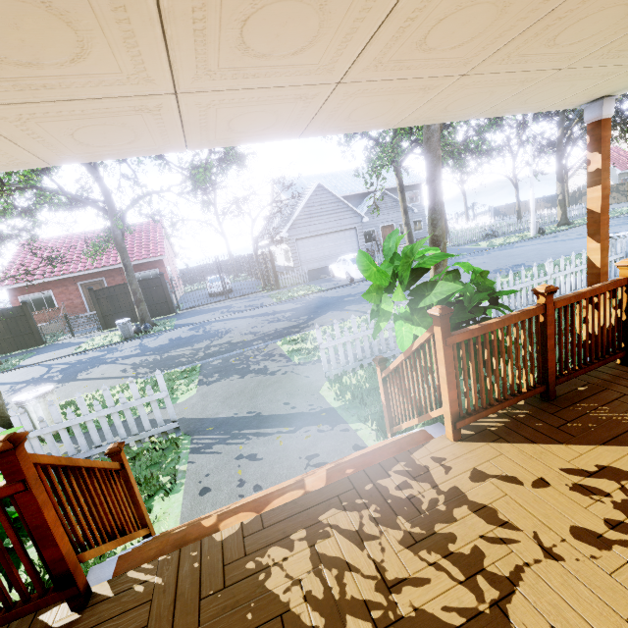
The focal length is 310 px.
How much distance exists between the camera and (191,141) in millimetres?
2496

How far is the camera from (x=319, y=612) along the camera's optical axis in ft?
5.40

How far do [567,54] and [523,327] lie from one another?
206cm

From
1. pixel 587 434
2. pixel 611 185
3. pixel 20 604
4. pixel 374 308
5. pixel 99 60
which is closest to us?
pixel 99 60

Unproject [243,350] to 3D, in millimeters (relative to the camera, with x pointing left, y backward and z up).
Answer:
(2201, -9852, -1154)

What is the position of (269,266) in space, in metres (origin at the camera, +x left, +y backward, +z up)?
(2.97, -20.91, 3.17)

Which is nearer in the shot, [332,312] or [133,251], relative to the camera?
[332,312]

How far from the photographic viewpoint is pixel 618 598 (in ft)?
4.81

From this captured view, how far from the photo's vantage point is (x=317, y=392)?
5.84 m

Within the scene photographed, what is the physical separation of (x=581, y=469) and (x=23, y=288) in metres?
29.1

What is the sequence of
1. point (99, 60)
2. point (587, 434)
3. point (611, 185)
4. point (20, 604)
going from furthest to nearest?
point (611, 185) → point (587, 434) → point (20, 604) → point (99, 60)

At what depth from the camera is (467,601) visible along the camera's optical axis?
157 centimetres

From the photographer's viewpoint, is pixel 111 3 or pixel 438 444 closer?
pixel 111 3

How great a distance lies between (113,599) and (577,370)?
4.10 m

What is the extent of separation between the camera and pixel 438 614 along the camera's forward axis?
1539 mm

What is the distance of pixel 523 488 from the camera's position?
6.93ft

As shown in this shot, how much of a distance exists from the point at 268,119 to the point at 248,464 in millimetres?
3917

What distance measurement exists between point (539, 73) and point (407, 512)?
3524mm

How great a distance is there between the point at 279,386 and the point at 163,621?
15.6 ft

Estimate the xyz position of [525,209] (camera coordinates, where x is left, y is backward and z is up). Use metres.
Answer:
(-31.59, -46.91, 15.61)

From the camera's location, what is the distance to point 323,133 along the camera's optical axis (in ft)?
9.70

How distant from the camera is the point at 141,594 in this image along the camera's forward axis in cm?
193

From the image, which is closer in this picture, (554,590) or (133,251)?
(554,590)
